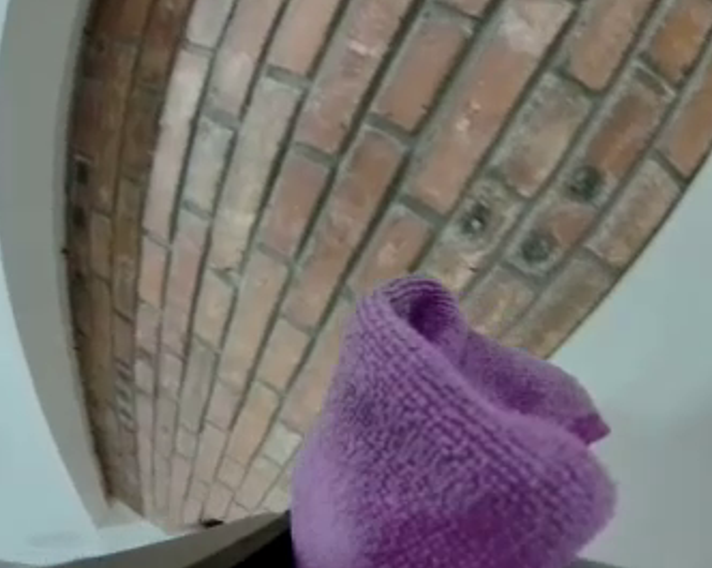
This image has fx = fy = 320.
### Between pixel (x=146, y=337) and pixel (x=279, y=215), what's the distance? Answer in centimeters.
Approximately 34.0 centimeters.

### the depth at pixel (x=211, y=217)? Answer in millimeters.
Approximately 376 millimeters.

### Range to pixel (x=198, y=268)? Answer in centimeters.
Approximately 40.7 centimeters.

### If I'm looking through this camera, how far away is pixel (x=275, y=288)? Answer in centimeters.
Approximately 38.7 centimeters.

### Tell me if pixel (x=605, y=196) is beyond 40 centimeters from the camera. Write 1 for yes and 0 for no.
0

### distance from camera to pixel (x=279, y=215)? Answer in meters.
Approximately 0.354 meters.

